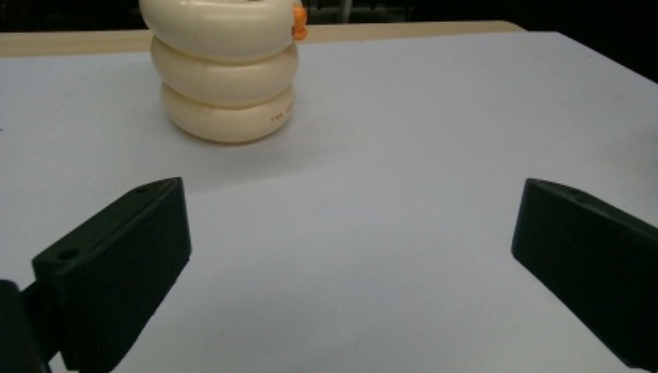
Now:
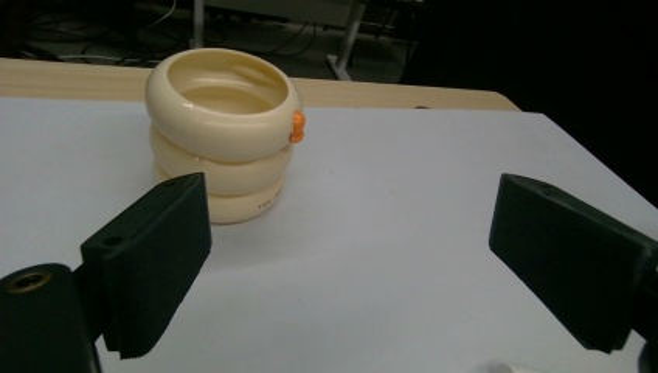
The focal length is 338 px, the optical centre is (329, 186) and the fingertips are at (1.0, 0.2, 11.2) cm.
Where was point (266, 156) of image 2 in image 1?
[271, 55]
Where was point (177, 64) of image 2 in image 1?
out of view
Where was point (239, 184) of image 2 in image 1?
[248, 89]
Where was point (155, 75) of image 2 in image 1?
out of view
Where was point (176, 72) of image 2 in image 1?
out of view
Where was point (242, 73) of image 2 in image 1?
out of view
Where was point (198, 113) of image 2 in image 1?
[194, 6]
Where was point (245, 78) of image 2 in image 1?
out of view
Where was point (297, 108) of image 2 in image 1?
[295, 2]
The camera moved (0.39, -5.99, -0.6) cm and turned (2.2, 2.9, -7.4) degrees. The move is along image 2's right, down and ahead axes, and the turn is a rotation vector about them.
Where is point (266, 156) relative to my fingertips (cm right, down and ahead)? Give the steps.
Same point in image 1: (271, 55)
Lens distortion: small
Without the rotation = (271, 55) rotated by (-2.2, -2.9, 7.4) degrees = (271, 61)
Disparity in y = 61 - 156 = -95 px
Pixels from centre = 61 - 186 = -125 px
Depth = (focal length × move down - pixels from centre × move ahead) / disparity = (338 × (-5.99) - (-125) × (-0.6)) / (-95) = (-2024.62 - 75) / (-95) = -2099.62 / (-95) = 22.1 cm
Right of the camera = (x - centre x) × depth / focal length = (266 - 329) × 22.1 / 338 = -4.1 cm
Down from the camera = (y - centre y) × depth / focal length = (156 - 186) × 22.1 / 338 = -2.0 cm
Offset = (right, down, depth) - fingertips = (-4.1, -2.0, 22.1) - (1.0, 0.2, 11.2) = (-5.1, -2.2, 10.9) cm
Between the fingers? no
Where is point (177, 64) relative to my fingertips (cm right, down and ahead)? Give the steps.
Same point in image 1: out of view, so can't triangulate
Depth ≈ 22.5 cm
Right of the camera = (x - centre x) × depth / focal length = (177 - 329) × 22.5 / 338 = -10.1 cm
Down from the camera = (y - centre y) × depth / focal length = (64 - 186) × 22.5 / 338 = -8.1 cm
Offset = (right, down, depth) - fingertips = (-10.1, -8.1, 22.5) - (1.0, 0.2, 11.2) = (-11.1, -8.3, 11.3) cm
Between the fingers? no
